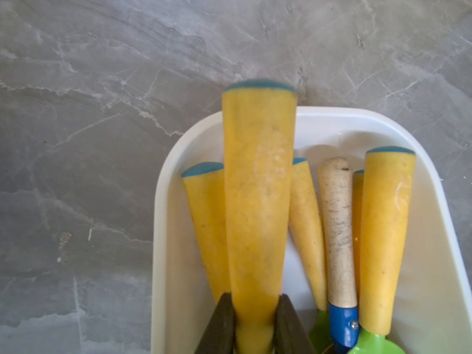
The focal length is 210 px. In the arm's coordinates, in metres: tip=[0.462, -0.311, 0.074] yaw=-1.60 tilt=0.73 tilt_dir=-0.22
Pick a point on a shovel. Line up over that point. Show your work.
Shovel: pixel (258, 215)
Going straight down, the gripper lands at: (249, 306)
Error right in the image ≈ -0.003 m
Error up in the image ≈ 0.034 m
Image right, in the arm's axes = (cos(yaw), sin(yaw)) = (cos(-1.60), sin(-1.60)) = (-0.029, -1.000)
Image up, in the arm's axes = (-sin(yaw), cos(yaw)) = (1.000, -0.029)
Move = error right × image right + error up × image up = -0.003 × (-0.029, -1.000) + 0.034 × (1.000, -0.029) = (0.034, 0.002) m
Goal = tip + move = (0.462, -0.311) + (0.034, 0.002) = (0.496, -0.309) m
Length of the move = √(0.034² + 0.002²) = 0.034 m
Lined up before moving (within 0.02 m)? 0.034 ≥ 0.02, so no
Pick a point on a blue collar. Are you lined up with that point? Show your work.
Blue collar: pixel (343, 325)
Going straight down, the gripper lands at: (249, 306)
Error right in the image ≈ 0.065 m
Error up in the image ≈ -0.022 m
Image right, in the arm's axes = (cos(yaw), sin(yaw)) = (cos(-1.60), sin(-1.60)) = (-0.029, -1.000)
Image up, in the arm's axes = (-sin(yaw), cos(yaw)) = (1.000, -0.029)
Move = error right × image right + error up × image up = 0.065 × (-0.029, -1.000) + (-0.022) × (1.000, -0.029) = (-0.024, -0.064) m
Goal = tip + move = (0.462, -0.311) + (-0.024, -0.064) = (0.438, -0.375) m
Length of the move = √((-0.024)² + (-0.064)²) = 0.068 m
Lined up (within 0.02 m)? 0.068 ≥ 0.02, so no
